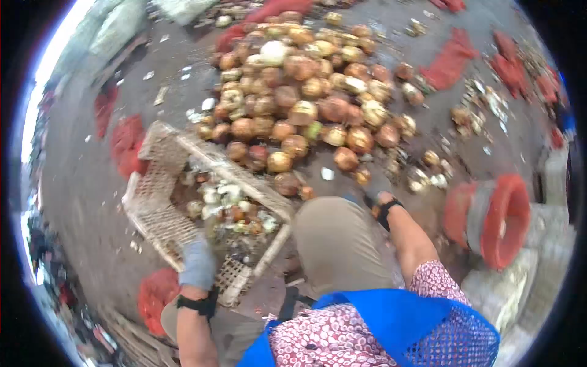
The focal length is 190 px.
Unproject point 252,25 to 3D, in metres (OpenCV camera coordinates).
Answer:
(-0.204, -0.752, 0.637)

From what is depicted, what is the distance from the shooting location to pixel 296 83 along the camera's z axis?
21.86 inches

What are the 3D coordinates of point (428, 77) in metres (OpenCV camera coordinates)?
(0.613, -0.492, 0.602)

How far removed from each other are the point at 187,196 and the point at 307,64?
2.226 ft

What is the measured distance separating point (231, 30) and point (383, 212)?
1.05 metres

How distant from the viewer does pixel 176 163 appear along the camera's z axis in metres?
0.64

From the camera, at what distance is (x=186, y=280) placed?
10.66 inches

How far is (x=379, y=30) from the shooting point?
611 millimetres

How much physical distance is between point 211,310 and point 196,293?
9.2 cm

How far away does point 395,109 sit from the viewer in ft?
2.03

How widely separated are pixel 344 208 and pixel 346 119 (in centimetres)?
42.4

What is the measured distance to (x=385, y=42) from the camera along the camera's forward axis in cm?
62.7

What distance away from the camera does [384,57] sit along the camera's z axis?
641mm

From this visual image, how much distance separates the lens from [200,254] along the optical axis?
0.30 meters

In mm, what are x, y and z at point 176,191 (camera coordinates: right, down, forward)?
(-523, 38, 701)

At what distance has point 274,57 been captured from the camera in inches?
19.66

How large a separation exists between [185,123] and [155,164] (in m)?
0.30

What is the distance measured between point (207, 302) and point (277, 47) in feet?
2.38
